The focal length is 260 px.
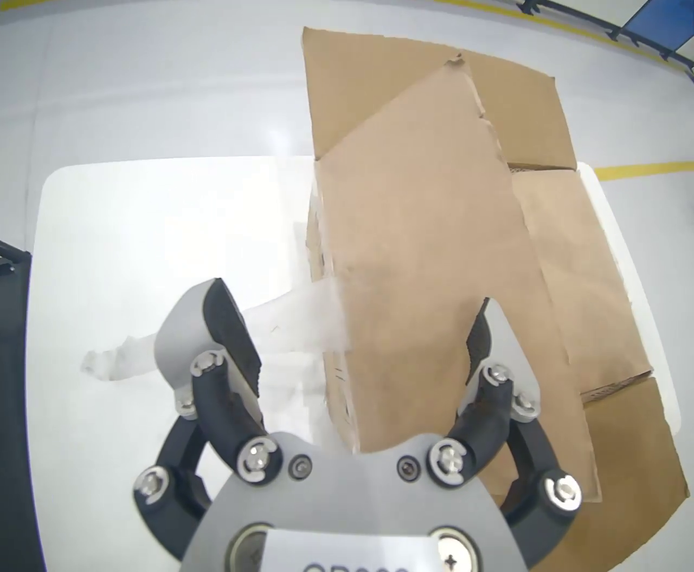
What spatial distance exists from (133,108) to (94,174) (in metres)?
1.054

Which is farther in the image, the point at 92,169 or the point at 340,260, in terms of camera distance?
the point at 92,169

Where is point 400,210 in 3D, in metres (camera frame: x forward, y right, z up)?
(0.173, 0.032, 0.051)

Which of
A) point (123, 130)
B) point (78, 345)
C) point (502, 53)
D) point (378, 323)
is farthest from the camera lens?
point (502, 53)

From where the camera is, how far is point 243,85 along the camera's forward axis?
1.140 m

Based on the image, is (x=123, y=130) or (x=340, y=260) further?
(x=123, y=130)

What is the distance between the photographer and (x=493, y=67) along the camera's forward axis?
0.861 feet

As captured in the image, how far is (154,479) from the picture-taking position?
6.5 cm

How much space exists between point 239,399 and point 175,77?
1.576 metres

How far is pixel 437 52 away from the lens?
24.5 cm

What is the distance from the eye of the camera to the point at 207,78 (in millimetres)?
1110

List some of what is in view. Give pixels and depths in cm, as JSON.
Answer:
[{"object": "white counter", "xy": [135, 216], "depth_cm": 31.8}, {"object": "crumpled white strip", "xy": [123, 357], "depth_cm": 27.9}, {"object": "brown cardboard box", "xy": [422, 244], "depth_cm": 16.6}]

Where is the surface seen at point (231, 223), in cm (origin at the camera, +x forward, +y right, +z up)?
(34.3, -16.4, 8.4)

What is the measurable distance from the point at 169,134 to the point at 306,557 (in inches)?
54.02

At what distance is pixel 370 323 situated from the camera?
177 mm

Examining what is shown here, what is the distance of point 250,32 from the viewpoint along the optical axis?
4.045ft

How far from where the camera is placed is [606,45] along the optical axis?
7.458ft

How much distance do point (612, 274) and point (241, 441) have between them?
359 millimetres
